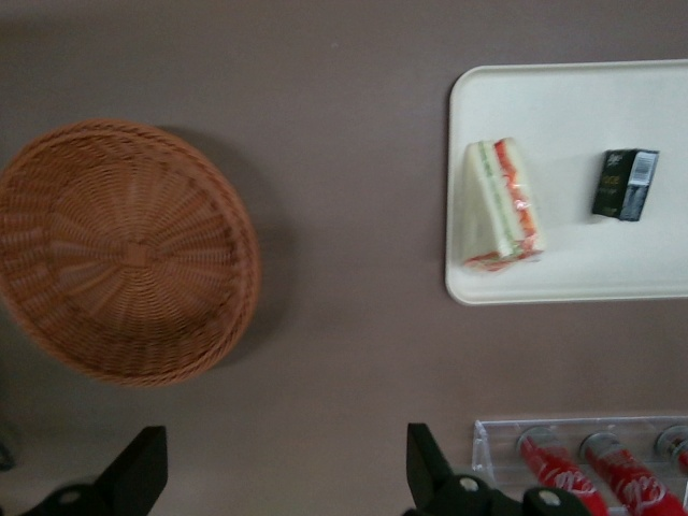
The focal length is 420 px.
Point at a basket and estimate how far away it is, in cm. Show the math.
Location: (124, 251)
Edges: (130, 124), (130, 384)
Size in the image = 384 - 124 = 260 px
Real size: about 28.5 cm
Depth = focal length * real size / size in the image = 420 * 28.5 / 260 = 46.0 cm
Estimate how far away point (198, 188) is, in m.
0.462
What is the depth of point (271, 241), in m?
0.496
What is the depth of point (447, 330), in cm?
52.2
